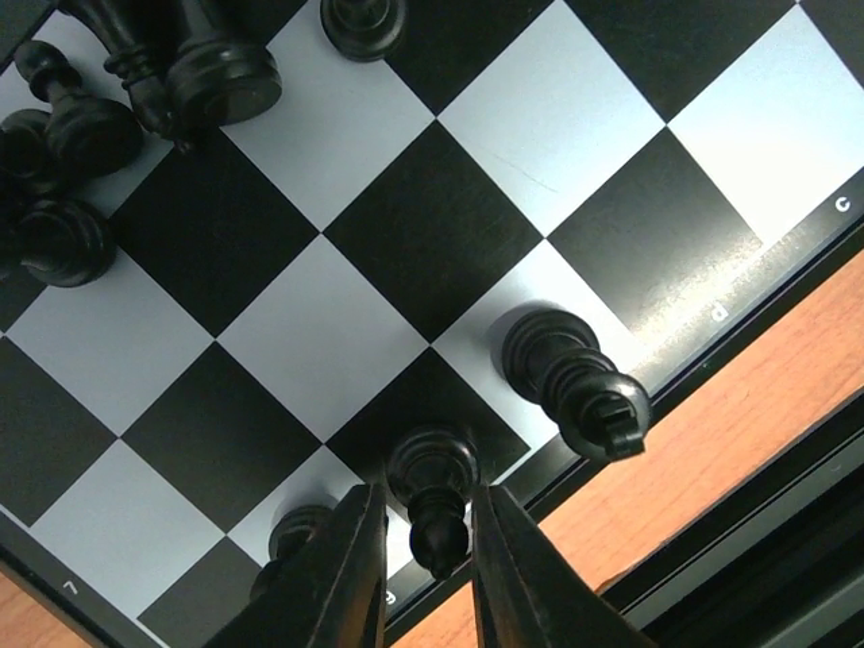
The black pawn at pixel x=365, y=27: how far in front of the fingers, along the direction the hand points (inches)? Format: JSON
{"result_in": 1.2}

How far forward, along the gripper's axis, is the small pawn at pixel x=61, y=239 from the tips of the jaws (inches)? Format: JSON
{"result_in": 0.8}

In the wrist camera image, what side-to-side and up-down translation aligns the tool tip with the black pawn at pixel x=365, y=27 (inches)? Format: JSON Count left and up as positive.
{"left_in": 0.5, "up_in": 3.1}

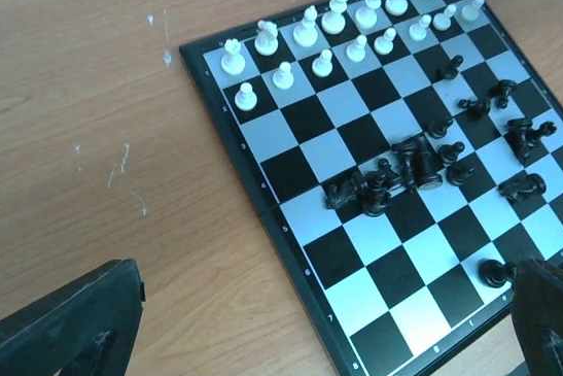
The black pawn at pixel x=495, y=273: how far in front of the fingers, along the direction the hand points (inches)? Format: JSON
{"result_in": 5.5}

How far forward, along the gripper's axis, is the small pawn at pixel x=420, y=28 from the tips of the jaws (inches)? Format: JSON
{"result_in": 11.0}

In the wrist camera image, what side-to-side and up-down translation aligns the tool tip with the small pawn at pixel x=420, y=28 (inches)? Format: JSON Use signs: + is left and up.
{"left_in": -3.1, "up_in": 0.5}

